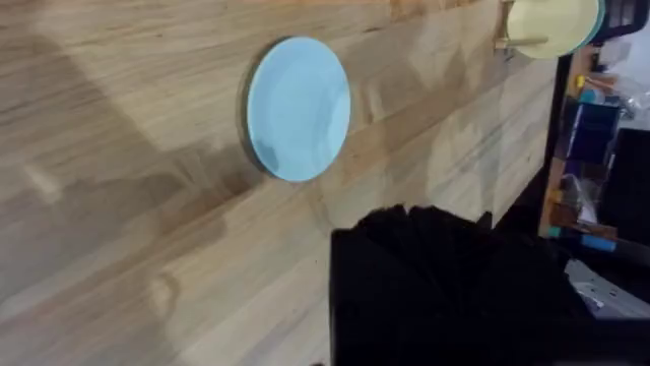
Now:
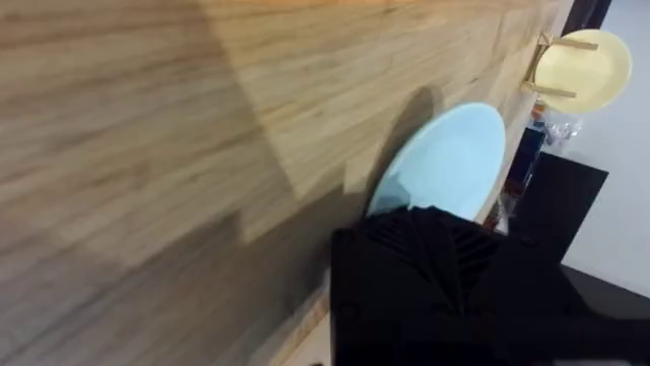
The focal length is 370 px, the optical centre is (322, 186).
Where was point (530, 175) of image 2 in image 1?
[612, 155]
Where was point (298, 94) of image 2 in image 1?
[133, 21]
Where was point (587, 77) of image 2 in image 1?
[557, 21]
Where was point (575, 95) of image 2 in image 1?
[548, 39]
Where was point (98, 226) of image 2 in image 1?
[15, 69]
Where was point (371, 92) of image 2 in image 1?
[212, 26]
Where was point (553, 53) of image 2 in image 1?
[518, 7]
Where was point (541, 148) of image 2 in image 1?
[620, 124]
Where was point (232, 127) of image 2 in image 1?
[86, 34]
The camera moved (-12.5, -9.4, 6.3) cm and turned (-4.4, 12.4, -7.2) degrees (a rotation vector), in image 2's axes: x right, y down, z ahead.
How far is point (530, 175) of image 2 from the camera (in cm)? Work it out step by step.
In image 1: (612, 155)
Lens distortion: small
Corrected for the turn = (612, 155) rotated by (4.4, -12.4, 7.2) degrees = (504, 160)
Shift in x = 504 - 530 = -26 px
Pixels from centre = 504 - 322 = 182 px
Depth = (focal length * move right - pixels from centre * move ahead) / shift = (370 * (-12.5) - 182 * 6.3) / (-26) = (-4625 - 1146.6) / (-26) = -5771.6 / (-26) = 222.0 cm
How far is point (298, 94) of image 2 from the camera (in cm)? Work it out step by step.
In image 1: (133, 21)
Lens distortion: small
Corrected for the turn = (133, 21) rotated by (4.4, -12.4, 7.2) degrees = (36, -76)
Shift in x = 36 - 298 = -262 px
Pixels from centre = 36 - 322 = -286 px
Depth = (focal length * move right - pixels from centre * move ahead) / shift = (370 * (-12.5) - (-286) * 6.3) / (-262) = (-4625 - (-1801.8)) / (-262) = -2823.2 / (-262) = 10.8 cm
